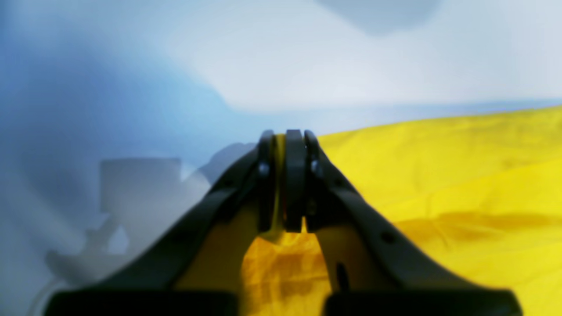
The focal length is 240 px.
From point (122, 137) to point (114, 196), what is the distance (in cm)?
3.7

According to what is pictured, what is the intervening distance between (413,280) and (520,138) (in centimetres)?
16.1

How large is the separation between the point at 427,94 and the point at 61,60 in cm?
22.6

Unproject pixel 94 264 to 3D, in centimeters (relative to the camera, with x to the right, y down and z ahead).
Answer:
(-12.0, 6.5, 14.7)

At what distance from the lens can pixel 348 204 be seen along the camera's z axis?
0.244 feet

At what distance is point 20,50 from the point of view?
138 mm

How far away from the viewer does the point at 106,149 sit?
0.470ft

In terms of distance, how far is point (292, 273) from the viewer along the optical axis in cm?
14.0

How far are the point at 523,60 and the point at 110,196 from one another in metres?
0.28

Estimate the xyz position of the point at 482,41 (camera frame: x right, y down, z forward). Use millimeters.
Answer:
(127, -77, 152)

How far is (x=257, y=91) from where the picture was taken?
0.15 meters

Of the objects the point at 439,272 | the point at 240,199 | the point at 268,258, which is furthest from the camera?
the point at 268,258

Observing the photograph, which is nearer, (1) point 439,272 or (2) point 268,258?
(1) point 439,272

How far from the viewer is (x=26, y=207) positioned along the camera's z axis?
0.14 metres

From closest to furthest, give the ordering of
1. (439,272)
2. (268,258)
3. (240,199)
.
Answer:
(439,272) → (240,199) → (268,258)

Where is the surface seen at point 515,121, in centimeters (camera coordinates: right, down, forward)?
(14.7, -2.5, 15.1)

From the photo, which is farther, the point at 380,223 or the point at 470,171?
the point at 470,171

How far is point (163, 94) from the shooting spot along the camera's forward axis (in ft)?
0.47

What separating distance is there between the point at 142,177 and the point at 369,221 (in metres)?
0.14

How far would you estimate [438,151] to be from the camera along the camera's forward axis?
14.5 centimetres

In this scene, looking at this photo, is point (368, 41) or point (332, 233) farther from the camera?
point (368, 41)

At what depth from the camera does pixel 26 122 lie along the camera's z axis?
0.14 m

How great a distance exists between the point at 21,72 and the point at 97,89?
0.153 feet
